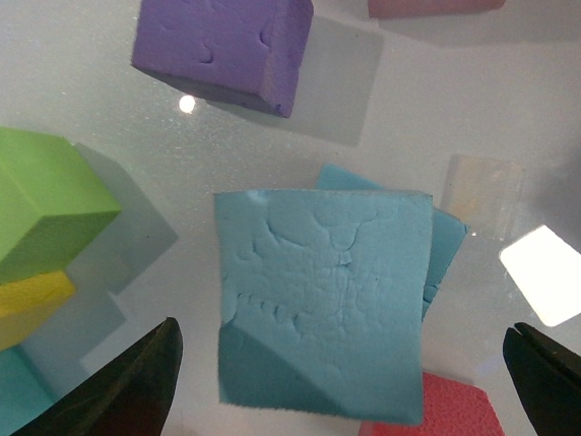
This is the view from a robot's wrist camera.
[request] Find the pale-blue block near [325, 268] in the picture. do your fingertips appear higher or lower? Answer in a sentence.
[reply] The fingertips are lower in the picture.
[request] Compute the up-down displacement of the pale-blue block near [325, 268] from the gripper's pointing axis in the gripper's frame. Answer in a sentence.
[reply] In the end effector's frame, the pale-blue block near [325, 268]'s up/down displacement from the approach line is 0.012m up.
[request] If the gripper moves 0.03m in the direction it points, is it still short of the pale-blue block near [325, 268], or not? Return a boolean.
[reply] False
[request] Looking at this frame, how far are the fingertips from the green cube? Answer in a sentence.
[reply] The green cube is located 0.166m from the end effector's fingertips.
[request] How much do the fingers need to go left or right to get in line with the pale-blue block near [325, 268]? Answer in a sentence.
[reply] The off-center distance of the pale-blue block near [325, 268] from the gripper centerline is 0.003m to the left.
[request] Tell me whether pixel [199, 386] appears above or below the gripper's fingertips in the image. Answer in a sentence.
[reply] In the image, pixel [199, 386] is below the gripper's fingertips.
